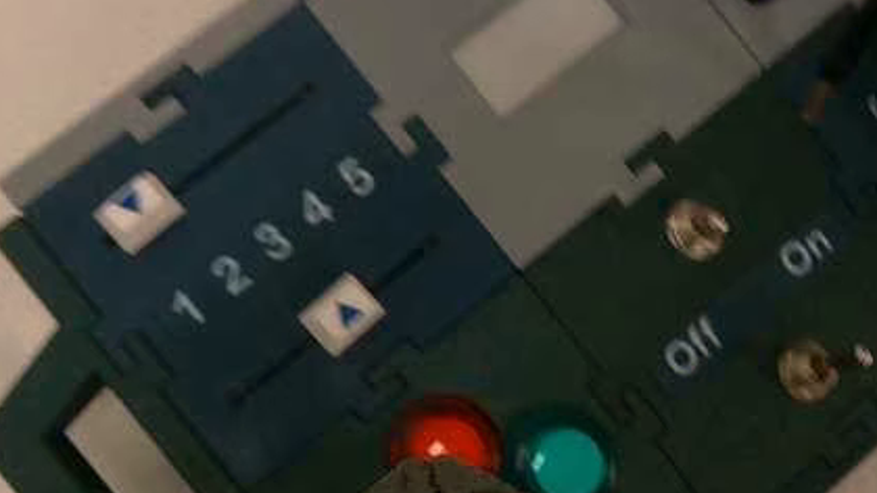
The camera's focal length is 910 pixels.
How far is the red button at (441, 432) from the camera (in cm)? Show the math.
Actual size ≈ 2.9 cm
Endpoints: (394, 428), (500, 437)
Apparent size = √((500 - 394)² + (437 - 428)²) = 106 px
Distance from the camera = focal length · actual size / apparent size = 910 · 2.9 / 106 = 24.9 cm
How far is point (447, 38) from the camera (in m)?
0.26
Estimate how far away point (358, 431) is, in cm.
25.0
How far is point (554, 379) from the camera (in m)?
0.26
